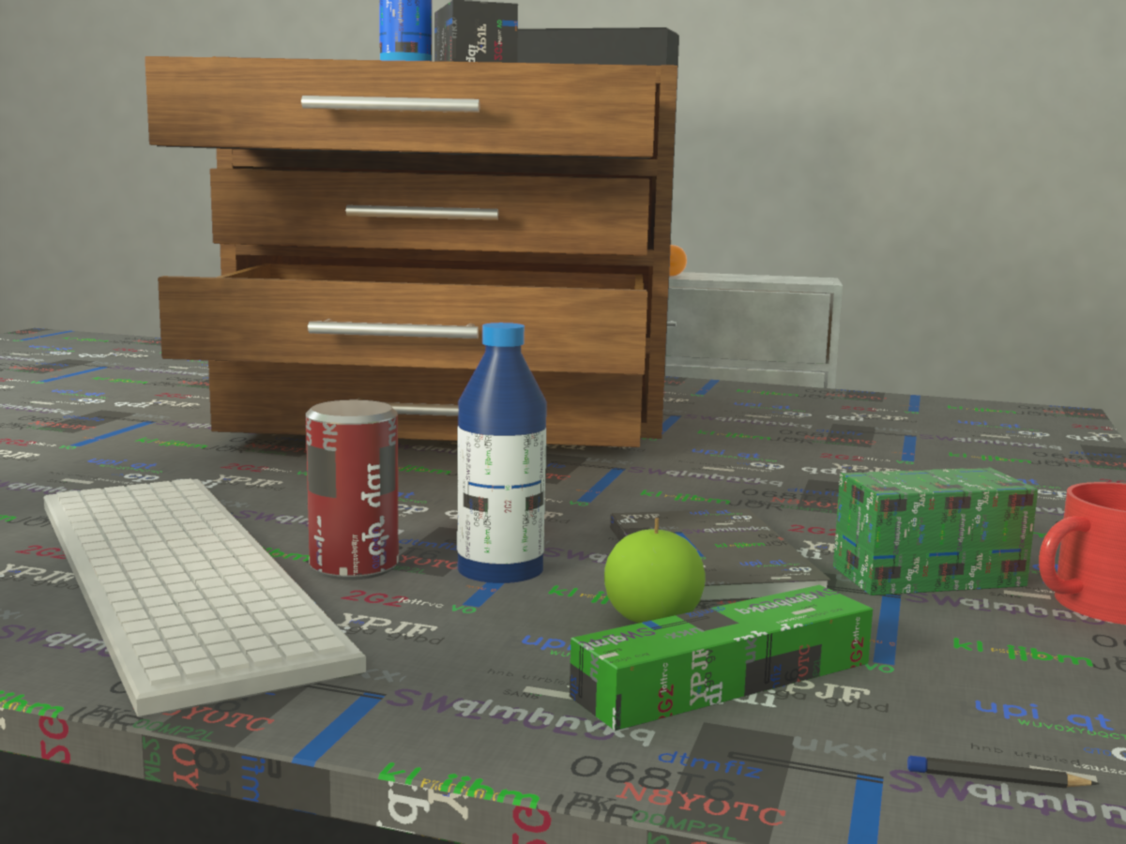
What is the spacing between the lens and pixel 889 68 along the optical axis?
129.82 inches

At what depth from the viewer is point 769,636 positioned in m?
0.69

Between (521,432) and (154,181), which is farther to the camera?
(154,181)

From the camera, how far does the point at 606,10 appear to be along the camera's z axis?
3.39 meters

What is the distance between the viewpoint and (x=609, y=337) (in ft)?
3.50

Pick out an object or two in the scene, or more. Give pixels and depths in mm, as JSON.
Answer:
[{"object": "can", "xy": [352, 489], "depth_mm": 845}, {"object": "book", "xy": [731, 551], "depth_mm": 906}]

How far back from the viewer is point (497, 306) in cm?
106.6

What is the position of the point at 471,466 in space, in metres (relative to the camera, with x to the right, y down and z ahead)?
(-0.066, 0.032, 0.853)

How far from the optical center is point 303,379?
121.4 centimetres

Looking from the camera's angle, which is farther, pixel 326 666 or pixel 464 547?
pixel 464 547

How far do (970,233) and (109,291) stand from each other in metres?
2.66

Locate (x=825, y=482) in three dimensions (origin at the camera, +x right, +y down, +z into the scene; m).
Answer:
(0.257, 0.059, 1.163)

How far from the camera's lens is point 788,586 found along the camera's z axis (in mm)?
849

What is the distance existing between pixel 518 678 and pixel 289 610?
16.1cm

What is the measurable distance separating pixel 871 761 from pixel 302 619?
0.35m

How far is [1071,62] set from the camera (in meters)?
3.22

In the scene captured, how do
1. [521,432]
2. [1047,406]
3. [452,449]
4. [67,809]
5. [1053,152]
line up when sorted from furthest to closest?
[1053,152] → [67,809] → [1047,406] → [452,449] → [521,432]

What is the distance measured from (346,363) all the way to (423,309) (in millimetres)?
88
